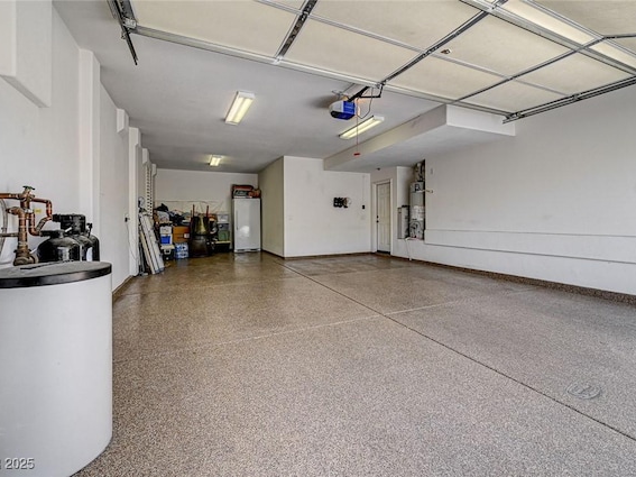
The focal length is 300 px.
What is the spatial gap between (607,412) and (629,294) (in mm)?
3353

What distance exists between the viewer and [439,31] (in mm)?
2706

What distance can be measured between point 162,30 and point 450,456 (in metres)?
3.78

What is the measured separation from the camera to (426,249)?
748 cm

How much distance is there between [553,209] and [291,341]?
474 centimetres

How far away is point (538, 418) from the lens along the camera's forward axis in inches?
63.7

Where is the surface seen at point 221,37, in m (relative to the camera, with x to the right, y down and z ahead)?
(-0.89, -1.88, 2.87)

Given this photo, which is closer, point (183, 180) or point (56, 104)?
point (56, 104)

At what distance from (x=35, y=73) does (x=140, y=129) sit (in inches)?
173

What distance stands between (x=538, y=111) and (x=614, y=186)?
156cm

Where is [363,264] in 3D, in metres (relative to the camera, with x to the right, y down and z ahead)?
(1.17, 0.64, 7.52)

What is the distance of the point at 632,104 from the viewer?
3812 mm

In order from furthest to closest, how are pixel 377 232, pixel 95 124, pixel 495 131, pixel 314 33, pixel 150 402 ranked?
pixel 377 232, pixel 495 131, pixel 95 124, pixel 314 33, pixel 150 402

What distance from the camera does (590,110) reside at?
167 inches

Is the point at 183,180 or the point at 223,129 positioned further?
the point at 183,180

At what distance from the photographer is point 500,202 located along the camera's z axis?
5591mm

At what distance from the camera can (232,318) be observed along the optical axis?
3.42 meters

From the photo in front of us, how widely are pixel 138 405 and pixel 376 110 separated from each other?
507cm

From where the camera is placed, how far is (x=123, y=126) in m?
5.03

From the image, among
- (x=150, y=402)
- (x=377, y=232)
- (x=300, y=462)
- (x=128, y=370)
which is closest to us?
(x=300, y=462)

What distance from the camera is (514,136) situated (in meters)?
5.33

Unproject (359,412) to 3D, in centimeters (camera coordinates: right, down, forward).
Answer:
(24, 99, 171)

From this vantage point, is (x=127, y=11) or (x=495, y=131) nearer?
(x=127, y=11)
